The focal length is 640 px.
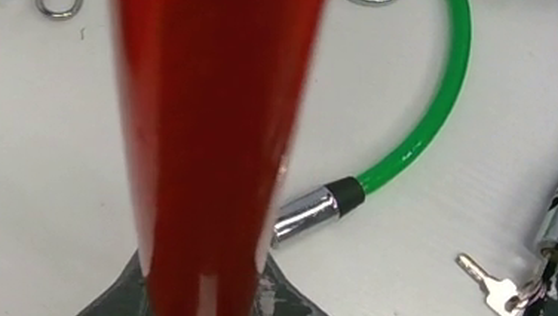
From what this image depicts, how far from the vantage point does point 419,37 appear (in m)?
0.428

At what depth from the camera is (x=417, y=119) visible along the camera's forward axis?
1.316 feet

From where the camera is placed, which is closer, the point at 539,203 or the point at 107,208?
the point at 107,208

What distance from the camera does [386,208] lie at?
14.69 inches

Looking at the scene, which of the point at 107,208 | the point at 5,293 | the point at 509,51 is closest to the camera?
the point at 5,293

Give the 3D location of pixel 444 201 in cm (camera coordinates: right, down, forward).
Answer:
(9.4, 2.5, 37.9)

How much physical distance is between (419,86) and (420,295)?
133 millimetres

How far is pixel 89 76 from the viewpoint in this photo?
1.280 ft

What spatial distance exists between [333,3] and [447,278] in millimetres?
192

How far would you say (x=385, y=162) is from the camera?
375 millimetres

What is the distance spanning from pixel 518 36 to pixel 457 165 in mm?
109

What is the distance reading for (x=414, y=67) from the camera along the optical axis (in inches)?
16.43

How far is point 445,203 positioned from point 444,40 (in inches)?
4.52

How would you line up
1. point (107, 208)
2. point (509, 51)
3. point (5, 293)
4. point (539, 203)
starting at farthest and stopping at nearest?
point (509, 51), point (539, 203), point (107, 208), point (5, 293)

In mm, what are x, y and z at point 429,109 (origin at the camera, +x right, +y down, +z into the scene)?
(89, -29, 397)

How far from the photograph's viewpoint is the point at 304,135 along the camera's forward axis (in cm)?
38.8

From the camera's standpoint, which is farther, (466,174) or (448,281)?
(466,174)

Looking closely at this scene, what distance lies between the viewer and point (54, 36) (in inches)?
15.77

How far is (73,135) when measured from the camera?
14.64 inches

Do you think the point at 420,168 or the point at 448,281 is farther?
the point at 420,168

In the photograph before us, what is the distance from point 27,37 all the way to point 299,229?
0.213 metres

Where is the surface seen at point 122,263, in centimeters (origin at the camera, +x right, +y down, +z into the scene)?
(-8.5, 5.7, 34.2)

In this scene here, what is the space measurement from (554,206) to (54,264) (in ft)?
0.908
